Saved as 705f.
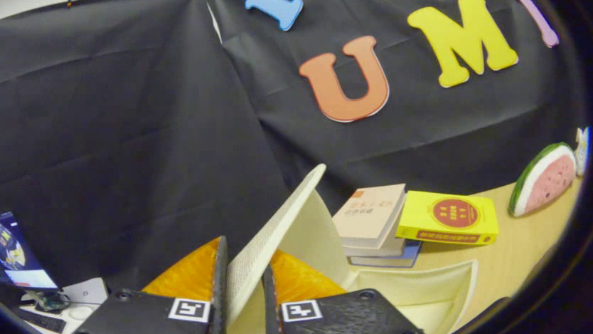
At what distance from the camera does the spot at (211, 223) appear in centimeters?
84.2 centimeters
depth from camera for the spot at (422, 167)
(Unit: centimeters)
74.9 centimeters
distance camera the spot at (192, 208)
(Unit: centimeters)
80.9 centimeters
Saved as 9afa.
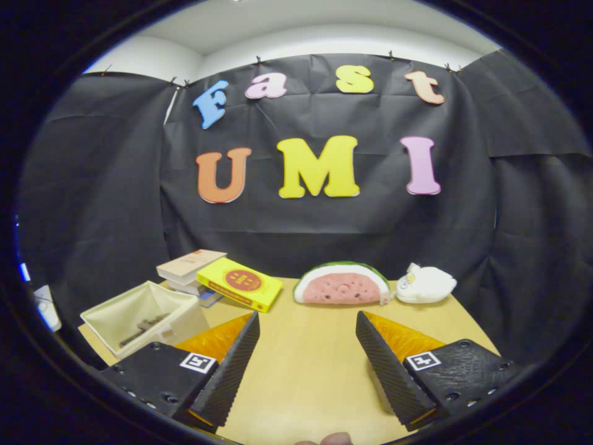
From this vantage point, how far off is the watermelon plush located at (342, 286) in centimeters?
55.7 centimeters
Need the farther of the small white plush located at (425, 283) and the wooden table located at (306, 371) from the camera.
the small white plush
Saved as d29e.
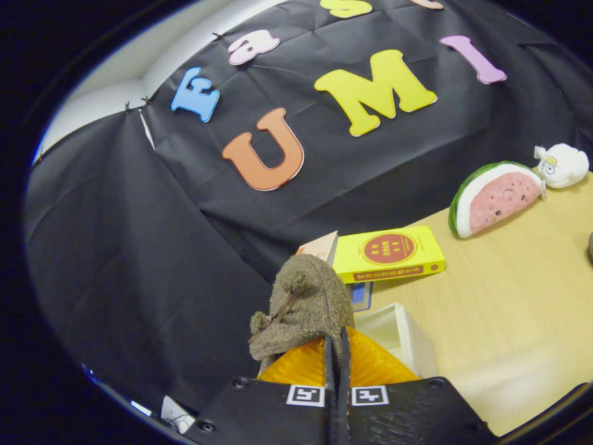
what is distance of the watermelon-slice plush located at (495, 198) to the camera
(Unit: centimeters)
34.5 centimeters
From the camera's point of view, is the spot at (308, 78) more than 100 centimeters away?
no
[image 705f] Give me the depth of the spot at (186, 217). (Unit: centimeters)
79.1 centimeters
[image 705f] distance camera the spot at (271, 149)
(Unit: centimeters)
100.8 centimeters
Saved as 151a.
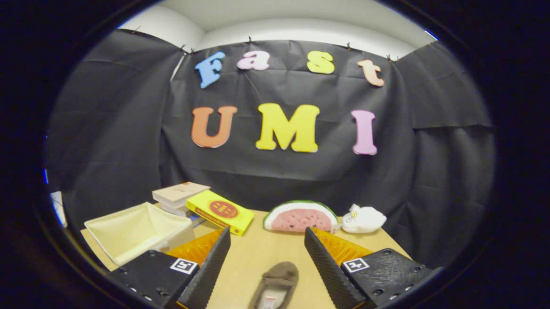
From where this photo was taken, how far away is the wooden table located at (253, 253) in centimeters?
38.3 centimeters
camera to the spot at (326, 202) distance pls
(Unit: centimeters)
83.1 centimeters
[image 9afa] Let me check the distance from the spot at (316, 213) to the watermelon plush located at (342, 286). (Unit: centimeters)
41.2 centimeters
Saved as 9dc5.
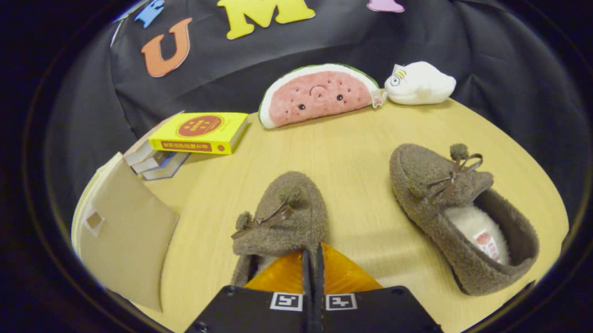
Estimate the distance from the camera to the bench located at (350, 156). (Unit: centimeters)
30.2 centimeters
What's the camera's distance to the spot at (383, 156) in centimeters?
28.0 centimeters
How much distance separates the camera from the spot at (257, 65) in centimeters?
60.5 centimeters
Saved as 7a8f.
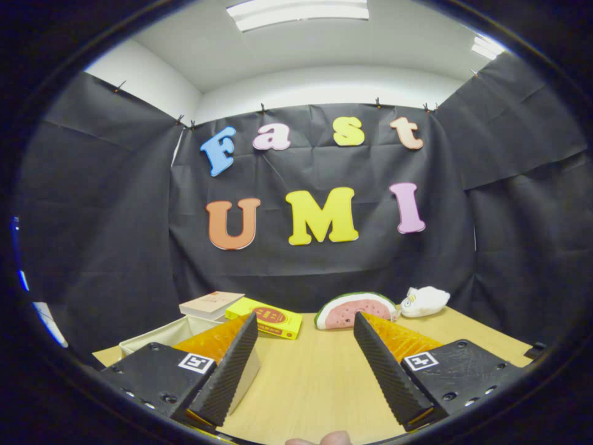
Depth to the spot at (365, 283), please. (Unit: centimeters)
91.5 centimeters
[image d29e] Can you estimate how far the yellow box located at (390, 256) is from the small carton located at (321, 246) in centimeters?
25.1 centimeters
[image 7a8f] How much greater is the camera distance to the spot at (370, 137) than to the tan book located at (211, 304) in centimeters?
35.2 centimeters
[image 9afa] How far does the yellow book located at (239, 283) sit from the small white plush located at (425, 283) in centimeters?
58.8 centimeters
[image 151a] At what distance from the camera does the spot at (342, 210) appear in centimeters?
81.9 centimeters
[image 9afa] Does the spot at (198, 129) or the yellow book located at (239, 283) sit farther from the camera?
the spot at (198, 129)
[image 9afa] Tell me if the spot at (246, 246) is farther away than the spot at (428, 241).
yes
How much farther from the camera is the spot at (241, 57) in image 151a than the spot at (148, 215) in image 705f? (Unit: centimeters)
17.7 centimeters
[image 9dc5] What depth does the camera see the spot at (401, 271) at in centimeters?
12.6 centimeters
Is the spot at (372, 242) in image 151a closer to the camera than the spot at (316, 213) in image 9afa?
yes
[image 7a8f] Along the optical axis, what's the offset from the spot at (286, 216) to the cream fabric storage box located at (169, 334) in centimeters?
-71.0 centimeters
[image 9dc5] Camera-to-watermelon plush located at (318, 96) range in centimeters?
39.6 centimeters
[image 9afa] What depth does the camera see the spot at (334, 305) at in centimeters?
59.1 centimeters
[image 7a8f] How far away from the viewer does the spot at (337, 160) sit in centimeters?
102.5 centimeters
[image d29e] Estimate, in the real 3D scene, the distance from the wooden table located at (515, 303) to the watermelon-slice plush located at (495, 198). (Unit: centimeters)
29.6 centimeters
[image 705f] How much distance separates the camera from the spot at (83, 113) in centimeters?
50.6 centimeters
